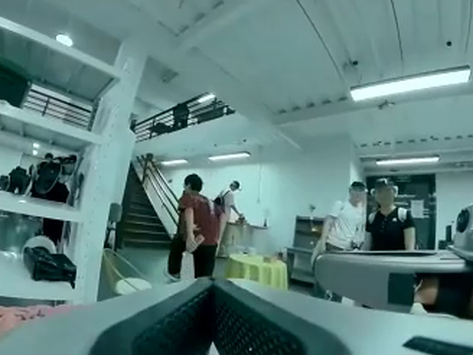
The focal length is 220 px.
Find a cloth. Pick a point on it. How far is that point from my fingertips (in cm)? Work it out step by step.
Where the fingertips would meet: at (225, 272), depth ≈ 11.0 cm
Cloth: at (253, 267), depth ≈ 190.1 cm
Ahead = object depth - fingertip depth = 190.1 - 11.0 = 179.1 cm
Right of the fingertips ≈ 39.0 cm
Down from the fingertips ≈ 83.0 cm
Total distance = √(ahead² + right² + down²) = √(179.1² + 39.0² + 83.0²) = 201.2 cm
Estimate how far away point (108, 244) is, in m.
3.10
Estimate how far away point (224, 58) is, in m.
2.35
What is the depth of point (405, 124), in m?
2.69
